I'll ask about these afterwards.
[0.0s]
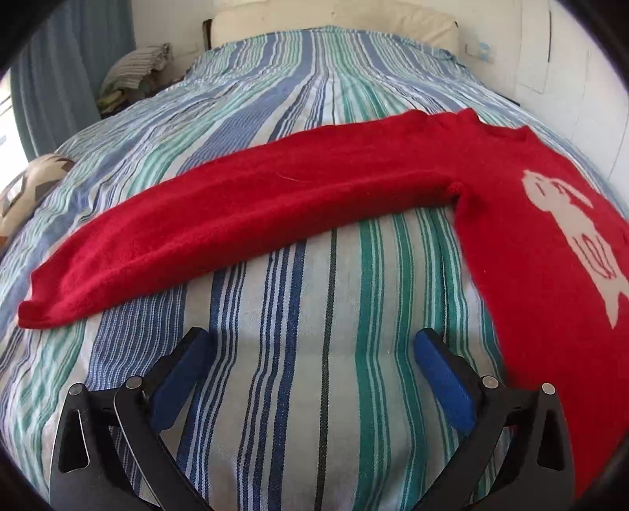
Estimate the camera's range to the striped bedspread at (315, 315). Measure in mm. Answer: 96 mm
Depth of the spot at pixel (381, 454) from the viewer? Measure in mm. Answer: 61 mm
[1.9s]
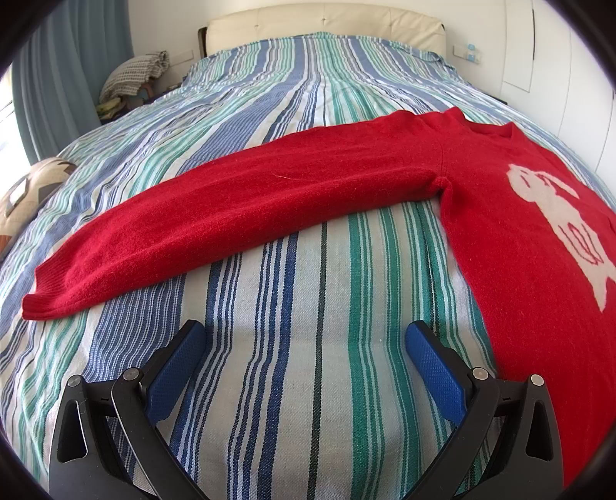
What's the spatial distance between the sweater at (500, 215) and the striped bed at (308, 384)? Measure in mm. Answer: 159 mm
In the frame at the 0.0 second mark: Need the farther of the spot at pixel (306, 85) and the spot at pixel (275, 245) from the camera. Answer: the spot at pixel (306, 85)
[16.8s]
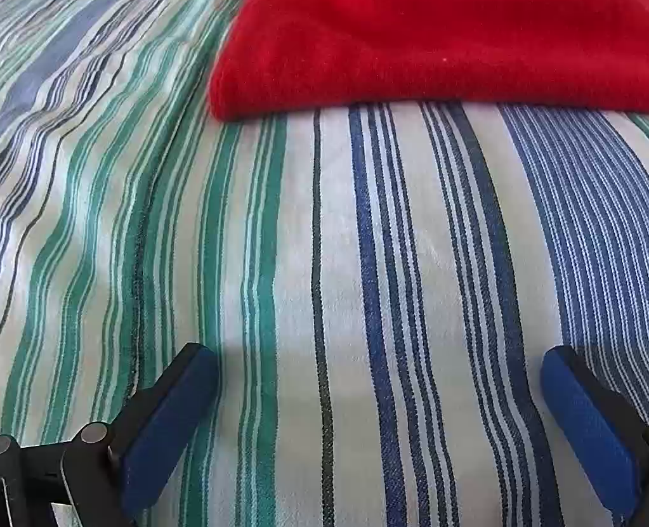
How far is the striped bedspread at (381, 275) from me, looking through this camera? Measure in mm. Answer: 107 mm
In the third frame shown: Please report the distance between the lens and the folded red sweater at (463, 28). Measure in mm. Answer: 147 mm
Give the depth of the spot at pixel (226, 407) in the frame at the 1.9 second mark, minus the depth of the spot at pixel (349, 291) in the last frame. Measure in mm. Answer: -34 mm
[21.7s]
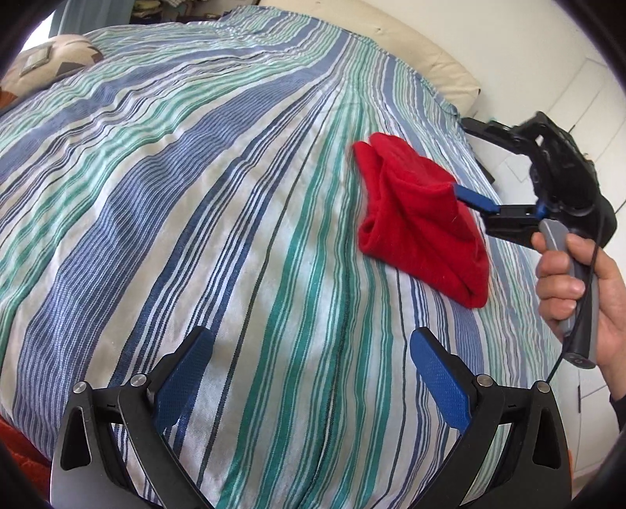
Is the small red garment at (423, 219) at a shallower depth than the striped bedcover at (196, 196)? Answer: no
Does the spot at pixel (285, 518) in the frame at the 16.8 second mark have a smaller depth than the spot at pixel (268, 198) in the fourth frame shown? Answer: yes
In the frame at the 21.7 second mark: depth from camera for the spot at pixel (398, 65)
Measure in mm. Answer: 1029 mm
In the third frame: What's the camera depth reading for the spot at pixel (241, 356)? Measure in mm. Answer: 100 mm
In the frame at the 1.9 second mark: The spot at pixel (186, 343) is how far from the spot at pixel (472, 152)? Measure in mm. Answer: 267 mm
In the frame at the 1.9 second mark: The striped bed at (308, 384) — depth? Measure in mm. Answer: 77 mm
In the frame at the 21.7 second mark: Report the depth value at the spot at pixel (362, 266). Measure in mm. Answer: 203 mm
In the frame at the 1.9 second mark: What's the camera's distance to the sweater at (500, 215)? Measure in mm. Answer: 120 mm
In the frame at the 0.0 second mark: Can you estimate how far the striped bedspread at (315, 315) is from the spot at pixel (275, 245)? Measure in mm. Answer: 41 mm
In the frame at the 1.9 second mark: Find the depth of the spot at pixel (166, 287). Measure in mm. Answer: 107 mm
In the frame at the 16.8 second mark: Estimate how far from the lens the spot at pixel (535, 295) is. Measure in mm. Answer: 98 mm
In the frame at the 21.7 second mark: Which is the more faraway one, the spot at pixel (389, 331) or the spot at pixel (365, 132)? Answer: the spot at pixel (365, 132)
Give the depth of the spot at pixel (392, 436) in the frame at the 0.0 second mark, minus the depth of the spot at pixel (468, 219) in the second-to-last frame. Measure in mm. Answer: -48 mm
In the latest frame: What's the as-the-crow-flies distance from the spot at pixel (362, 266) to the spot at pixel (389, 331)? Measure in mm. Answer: 59 mm
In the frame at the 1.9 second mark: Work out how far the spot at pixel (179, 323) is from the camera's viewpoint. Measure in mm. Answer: 95 mm
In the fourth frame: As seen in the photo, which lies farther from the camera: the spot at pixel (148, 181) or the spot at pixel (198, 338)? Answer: the spot at pixel (148, 181)
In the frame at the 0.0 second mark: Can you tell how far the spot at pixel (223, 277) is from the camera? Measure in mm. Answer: 109 mm
